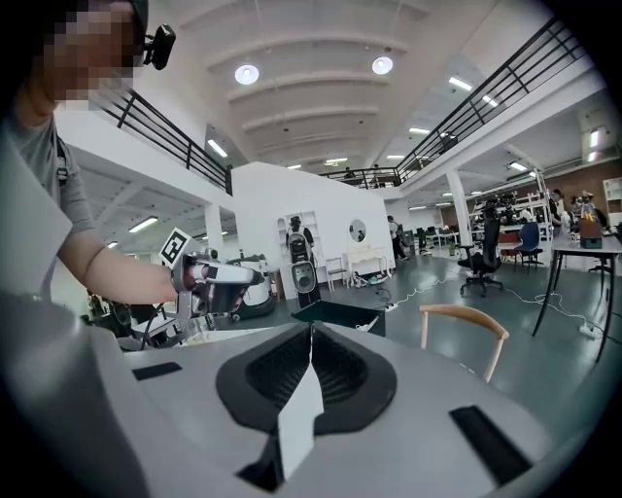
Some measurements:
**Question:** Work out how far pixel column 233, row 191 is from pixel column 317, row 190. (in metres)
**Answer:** 2.23

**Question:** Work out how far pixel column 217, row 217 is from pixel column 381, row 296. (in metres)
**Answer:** 3.52

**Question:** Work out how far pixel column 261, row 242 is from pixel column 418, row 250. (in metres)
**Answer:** 6.52

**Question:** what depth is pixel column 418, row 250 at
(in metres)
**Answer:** 5.89

